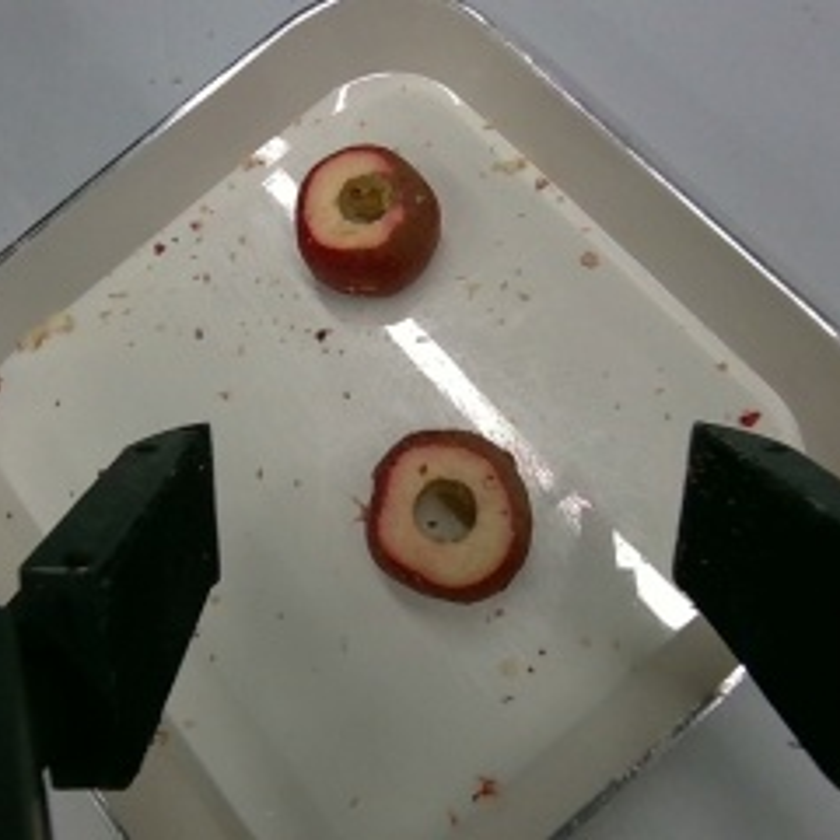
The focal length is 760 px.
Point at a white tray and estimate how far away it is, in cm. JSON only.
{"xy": [383, 712], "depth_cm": 14.2}
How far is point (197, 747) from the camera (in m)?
0.145
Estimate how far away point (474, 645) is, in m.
0.142
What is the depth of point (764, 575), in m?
0.081
